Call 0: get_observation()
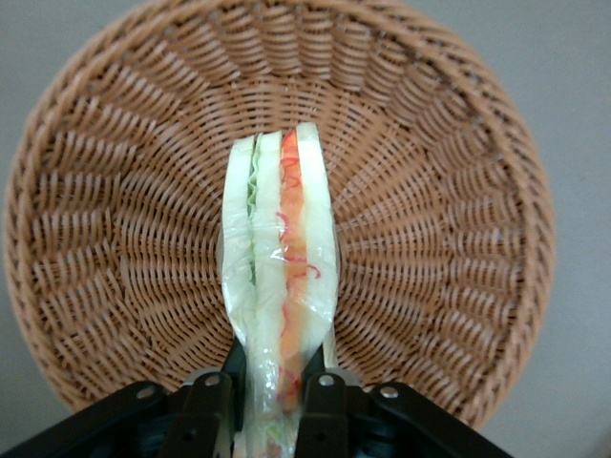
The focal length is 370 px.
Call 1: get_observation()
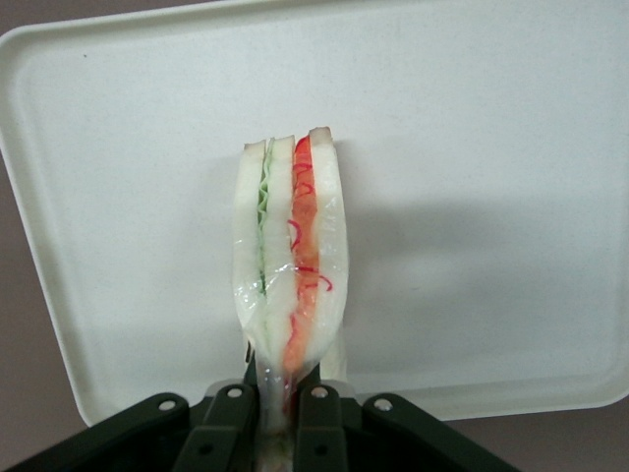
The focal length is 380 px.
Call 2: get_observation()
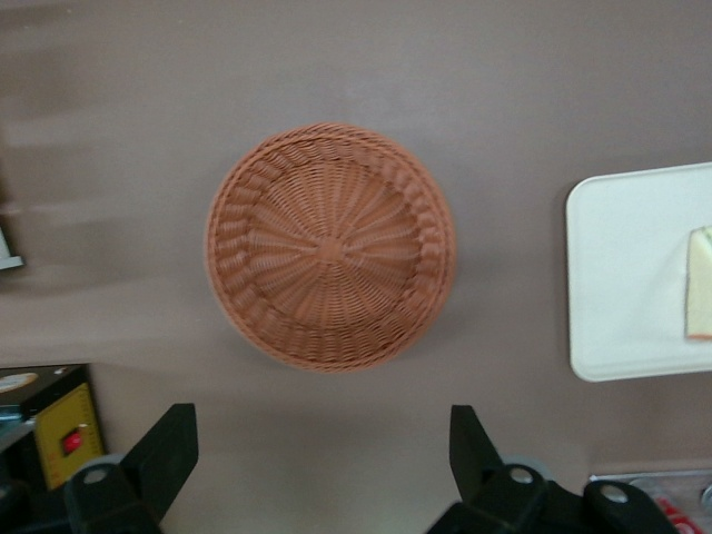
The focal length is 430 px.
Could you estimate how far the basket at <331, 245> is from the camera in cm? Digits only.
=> 54.4
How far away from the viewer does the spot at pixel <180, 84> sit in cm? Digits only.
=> 52.7
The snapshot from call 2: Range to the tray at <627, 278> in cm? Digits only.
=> 54.5
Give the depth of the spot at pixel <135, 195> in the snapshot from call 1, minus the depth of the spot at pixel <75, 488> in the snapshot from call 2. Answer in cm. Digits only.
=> 13.4
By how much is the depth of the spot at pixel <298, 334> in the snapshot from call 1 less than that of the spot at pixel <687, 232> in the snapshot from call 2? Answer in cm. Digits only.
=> 40.5
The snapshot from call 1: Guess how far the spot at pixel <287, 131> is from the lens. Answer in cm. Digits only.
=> 22.3
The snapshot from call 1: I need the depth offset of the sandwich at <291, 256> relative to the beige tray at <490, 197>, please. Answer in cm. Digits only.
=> -9.8
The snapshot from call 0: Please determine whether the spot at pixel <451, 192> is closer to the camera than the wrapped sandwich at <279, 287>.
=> no
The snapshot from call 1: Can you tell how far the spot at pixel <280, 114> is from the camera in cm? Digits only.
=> 22.1
